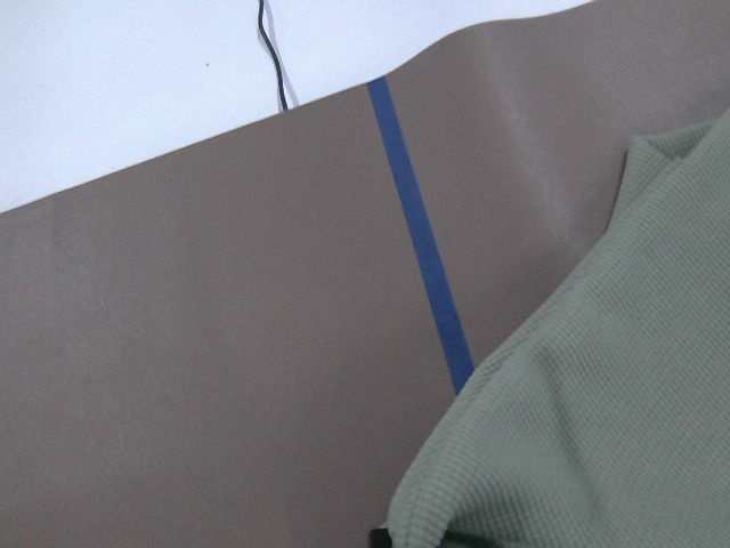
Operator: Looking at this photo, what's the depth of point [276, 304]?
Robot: approximately 0.258 m
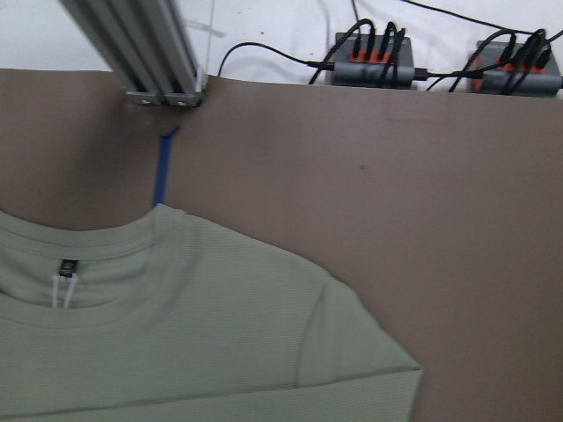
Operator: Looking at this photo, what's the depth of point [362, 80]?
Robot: approximately 0.475 m
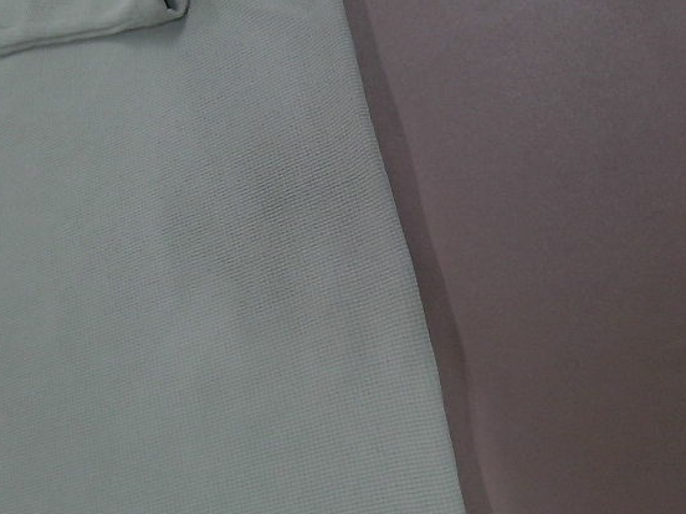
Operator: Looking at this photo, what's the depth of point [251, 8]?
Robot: approximately 0.309 m
